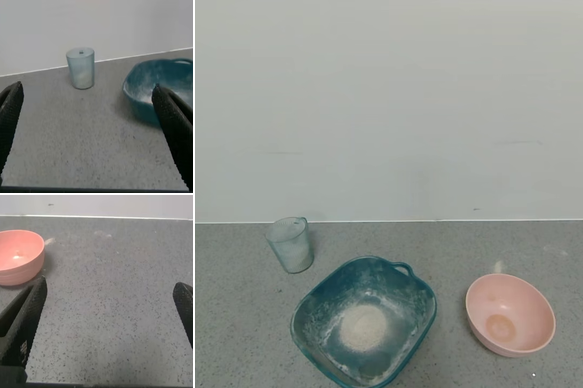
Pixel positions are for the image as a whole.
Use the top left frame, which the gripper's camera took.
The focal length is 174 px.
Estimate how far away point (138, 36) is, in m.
0.643
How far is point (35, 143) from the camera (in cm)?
39.1
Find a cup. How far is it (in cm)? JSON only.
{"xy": [81, 67], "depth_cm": 49.4}
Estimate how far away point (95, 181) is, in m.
0.300
